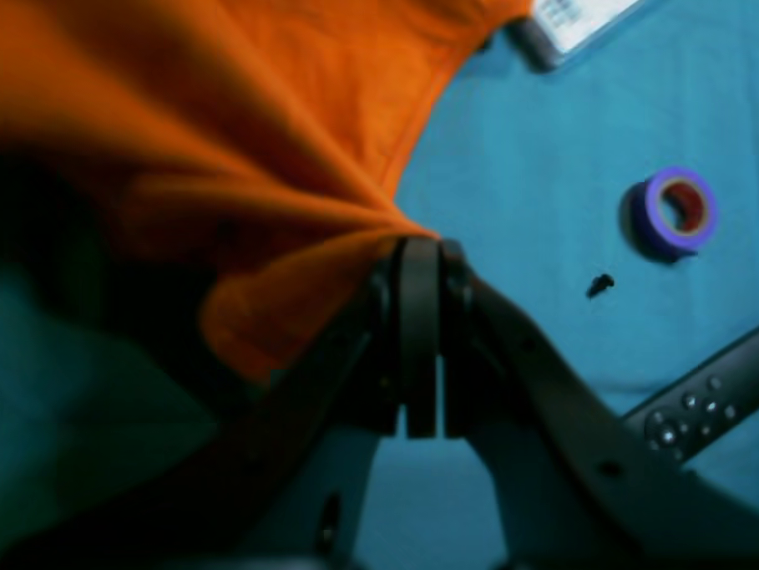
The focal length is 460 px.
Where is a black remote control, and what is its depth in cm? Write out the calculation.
Position in the image: (719, 399)
Opposite edges: (700, 364), (739, 422)
Size in the image = sqrt((739 - 700)^2 + (422 - 364)^2) = 70 px
True size: about 4.2 cm
Depth = focal length * true size / size in the image = 460 * 4.2 / 70 = 27.6 cm
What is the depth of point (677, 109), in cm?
30.7
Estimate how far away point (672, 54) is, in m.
0.31
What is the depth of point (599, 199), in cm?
28.1
